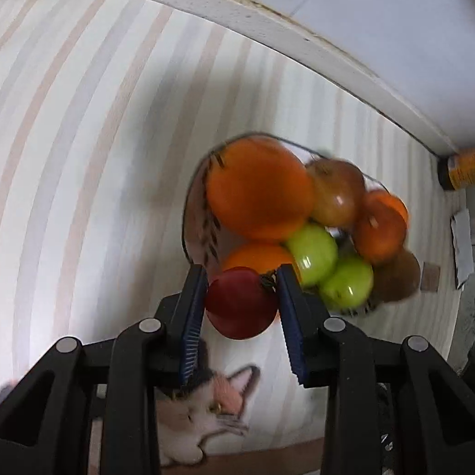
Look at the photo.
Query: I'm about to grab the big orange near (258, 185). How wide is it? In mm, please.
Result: 81 millimeters.
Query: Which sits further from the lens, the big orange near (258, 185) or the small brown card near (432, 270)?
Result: The small brown card.
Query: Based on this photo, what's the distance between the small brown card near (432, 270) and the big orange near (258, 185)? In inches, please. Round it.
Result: 16 inches.
